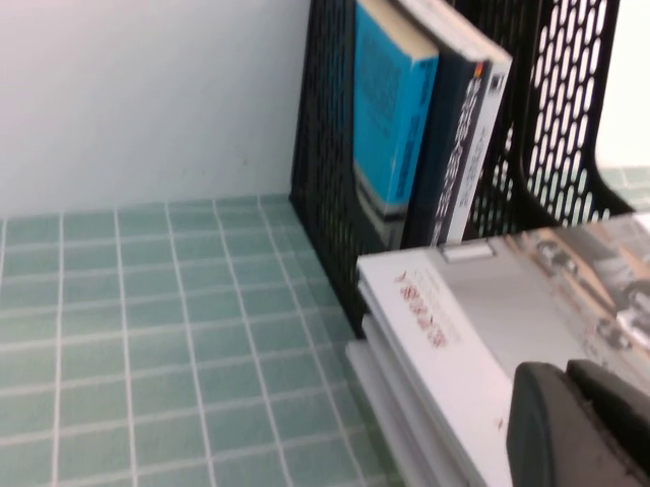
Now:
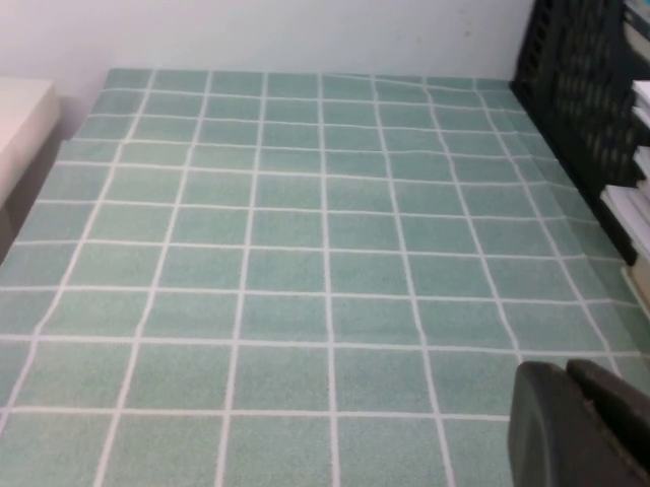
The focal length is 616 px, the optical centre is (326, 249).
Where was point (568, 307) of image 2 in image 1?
[333, 442]
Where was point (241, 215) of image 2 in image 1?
[48, 396]
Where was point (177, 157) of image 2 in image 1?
out of view
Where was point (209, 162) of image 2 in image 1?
[11, 336]
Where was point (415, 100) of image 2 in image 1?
[207, 228]
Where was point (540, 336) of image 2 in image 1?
[311, 473]
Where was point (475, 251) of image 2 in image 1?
[261, 393]
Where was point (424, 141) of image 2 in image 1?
[216, 276]
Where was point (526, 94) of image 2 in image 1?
[301, 209]
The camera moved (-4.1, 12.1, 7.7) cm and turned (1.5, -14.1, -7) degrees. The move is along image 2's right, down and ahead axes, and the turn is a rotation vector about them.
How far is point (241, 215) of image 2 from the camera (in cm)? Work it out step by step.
Same point in image 1: (48, 396)
Lens distortion: small
With the camera's turn undone = (48, 396) rotated by (-1.5, 14.1, 7) degrees = (199, 377)
Shift in y = 377 - 215 = 162 px
Pixels from centre = 377 - 249 = 128 px
Depth = (focal length × move down - pixels from centre × move ahead) / shift = (616 × 12.1 - 128 × 7.7) / 162 = (7453.6 - 985.6) / 162 = 6468 / 162 = 39.9 cm
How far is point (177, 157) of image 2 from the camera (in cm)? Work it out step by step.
Same point in image 1: out of view, so can't triangulate
Estimated depth ≈ 44.8 cm
